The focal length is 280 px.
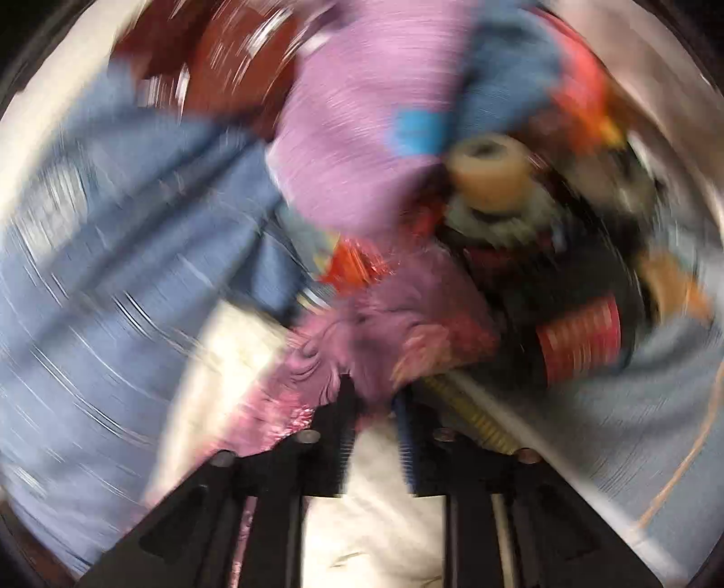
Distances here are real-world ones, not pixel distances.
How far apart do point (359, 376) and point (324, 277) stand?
0.146 m

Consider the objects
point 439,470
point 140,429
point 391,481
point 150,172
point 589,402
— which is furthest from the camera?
point 140,429

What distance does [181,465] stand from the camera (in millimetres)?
239

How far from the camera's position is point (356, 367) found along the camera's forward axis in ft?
0.351

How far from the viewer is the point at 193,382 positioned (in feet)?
0.821

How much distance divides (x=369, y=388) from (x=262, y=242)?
0.211m

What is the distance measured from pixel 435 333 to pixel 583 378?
8.4 centimetres

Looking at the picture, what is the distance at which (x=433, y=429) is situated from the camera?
82 millimetres

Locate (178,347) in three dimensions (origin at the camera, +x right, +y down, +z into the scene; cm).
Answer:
(-19.5, 4.2, 24.2)

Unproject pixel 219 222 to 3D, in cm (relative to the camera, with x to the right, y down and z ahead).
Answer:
(-14.4, -8.5, 24.0)

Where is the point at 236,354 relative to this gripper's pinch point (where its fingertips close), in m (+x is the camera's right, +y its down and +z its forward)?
(-0.121, 0.007, 0.108)

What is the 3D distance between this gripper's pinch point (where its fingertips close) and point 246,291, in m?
0.186

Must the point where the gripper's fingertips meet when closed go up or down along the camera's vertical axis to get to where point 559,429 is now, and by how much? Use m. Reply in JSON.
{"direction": "down", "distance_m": 0.022}

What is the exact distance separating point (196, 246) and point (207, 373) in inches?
5.03

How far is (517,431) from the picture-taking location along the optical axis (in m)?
0.111

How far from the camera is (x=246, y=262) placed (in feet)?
0.845

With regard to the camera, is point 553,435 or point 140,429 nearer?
point 553,435

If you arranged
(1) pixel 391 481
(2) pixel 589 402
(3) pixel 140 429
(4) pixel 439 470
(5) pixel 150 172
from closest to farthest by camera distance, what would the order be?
(4) pixel 439 470 → (2) pixel 589 402 → (1) pixel 391 481 → (5) pixel 150 172 → (3) pixel 140 429

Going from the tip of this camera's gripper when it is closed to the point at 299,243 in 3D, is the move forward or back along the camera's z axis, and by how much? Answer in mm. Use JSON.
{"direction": "forward", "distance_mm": 128}

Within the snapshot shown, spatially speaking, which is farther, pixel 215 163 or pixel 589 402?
pixel 215 163

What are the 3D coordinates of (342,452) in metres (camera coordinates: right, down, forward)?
(-0.007, 0.044, 0.077)

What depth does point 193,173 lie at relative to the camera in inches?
8.58

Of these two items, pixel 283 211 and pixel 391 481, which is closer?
pixel 391 481

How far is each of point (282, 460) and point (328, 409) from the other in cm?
3.0

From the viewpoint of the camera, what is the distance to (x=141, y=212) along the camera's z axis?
0.659 feet

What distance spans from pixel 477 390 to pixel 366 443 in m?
0.068

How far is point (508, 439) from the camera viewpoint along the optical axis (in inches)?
4.39
